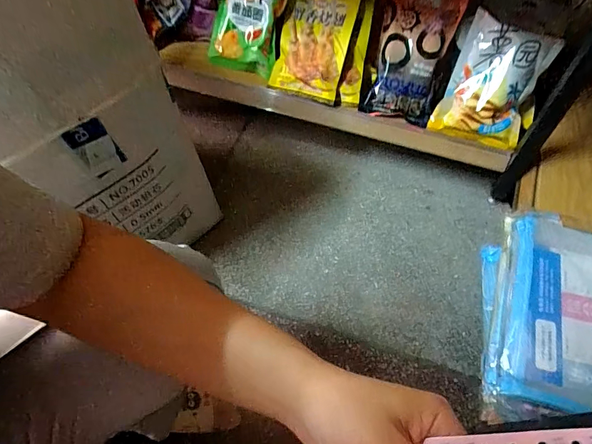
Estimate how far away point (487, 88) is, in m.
0.678
